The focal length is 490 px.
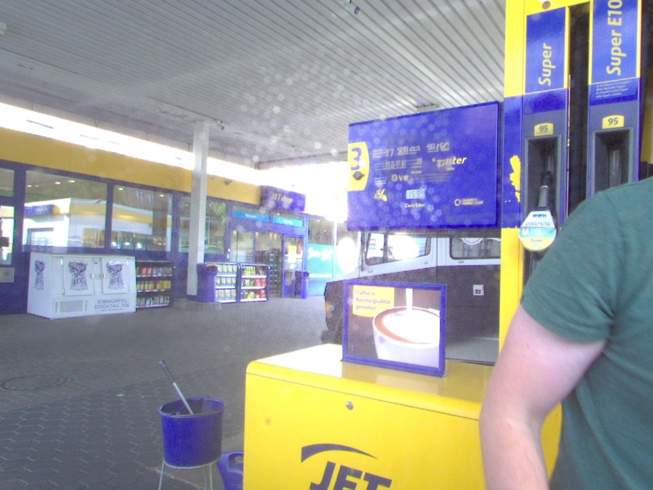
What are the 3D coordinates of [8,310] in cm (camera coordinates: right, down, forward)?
(-618, 123, 975)

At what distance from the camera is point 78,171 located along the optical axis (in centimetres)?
1074

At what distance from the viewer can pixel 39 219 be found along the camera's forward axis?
1075 centimetres

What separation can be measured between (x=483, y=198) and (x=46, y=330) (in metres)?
8.94

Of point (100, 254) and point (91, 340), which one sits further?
point (100, 254)

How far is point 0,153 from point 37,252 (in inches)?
76.0

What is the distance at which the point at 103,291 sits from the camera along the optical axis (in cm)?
1032

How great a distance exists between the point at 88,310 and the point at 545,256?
10.5m

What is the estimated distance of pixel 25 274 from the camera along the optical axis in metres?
10.0

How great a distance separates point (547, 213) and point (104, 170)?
38.1 feet

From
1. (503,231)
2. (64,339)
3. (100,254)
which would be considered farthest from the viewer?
(100,254)

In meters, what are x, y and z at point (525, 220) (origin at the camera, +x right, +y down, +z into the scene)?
(0.49, -0.06, 1.18)

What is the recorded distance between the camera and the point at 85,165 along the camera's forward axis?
1086cm

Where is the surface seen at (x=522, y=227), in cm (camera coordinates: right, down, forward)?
(47, -4, 115)

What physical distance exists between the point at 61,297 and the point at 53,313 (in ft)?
1.05

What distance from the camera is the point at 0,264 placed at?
9628 mm

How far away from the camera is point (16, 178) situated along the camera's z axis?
11776 mm

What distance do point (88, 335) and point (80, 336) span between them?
0.44ft

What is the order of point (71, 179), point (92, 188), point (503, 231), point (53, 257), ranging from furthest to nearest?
point (92, 188) > point (71, 179) > point (53, 257) > point (503, 231)

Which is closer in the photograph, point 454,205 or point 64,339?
point 454,205

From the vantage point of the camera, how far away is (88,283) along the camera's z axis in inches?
397

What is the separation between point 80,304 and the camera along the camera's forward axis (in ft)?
32.6

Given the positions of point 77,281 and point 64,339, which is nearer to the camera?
point 64,339
